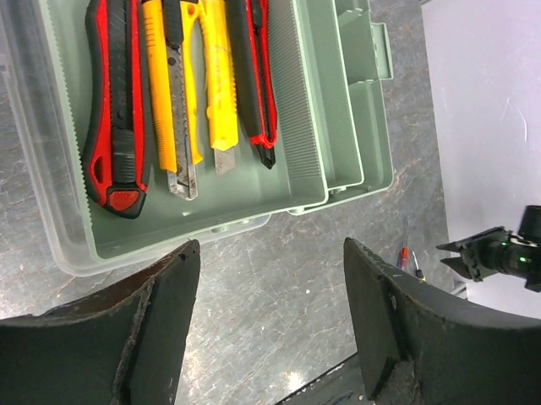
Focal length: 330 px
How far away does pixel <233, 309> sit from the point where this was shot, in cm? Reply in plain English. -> The depth of pixel <233, 309> is 47.0 cm.
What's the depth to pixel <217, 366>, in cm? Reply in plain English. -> The depth of pixel <217, 366> is 45.4 cm.
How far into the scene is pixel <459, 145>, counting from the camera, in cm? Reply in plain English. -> The scene depth at pixel <459, 145> is 79.0 cm.
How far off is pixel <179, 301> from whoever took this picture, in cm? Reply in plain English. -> The distance between the lens and pixel <179, 301> is 11.6 cm.
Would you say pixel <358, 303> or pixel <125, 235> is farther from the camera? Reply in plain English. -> Checking pixel <358, 303> against pixel <125, 235>, the farther from the camera turns out to be pixel <125, 235>.
